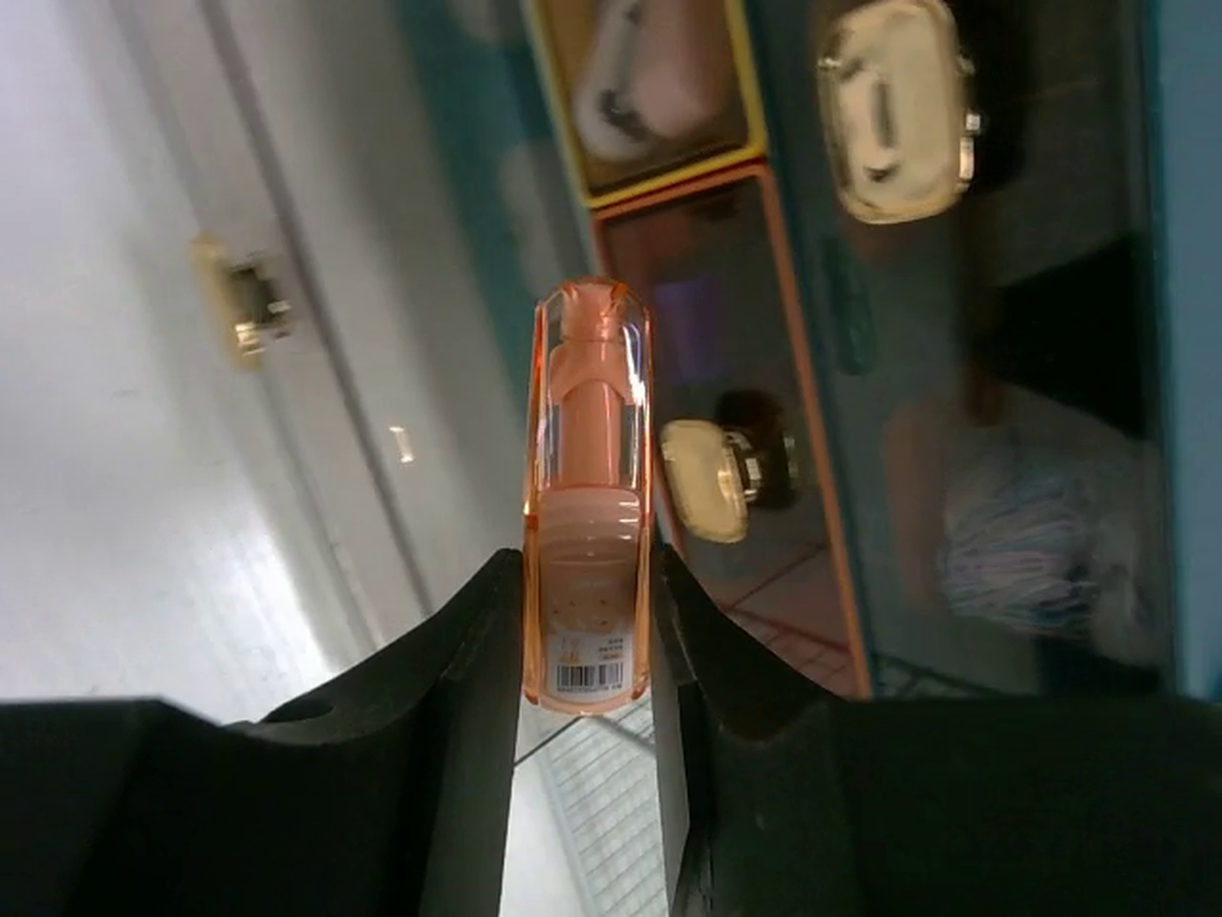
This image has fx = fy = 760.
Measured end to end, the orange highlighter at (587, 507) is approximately 7.7 cm.
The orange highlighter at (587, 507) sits 13.0 cm from the camera.
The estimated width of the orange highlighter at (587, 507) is 2.2 cm.
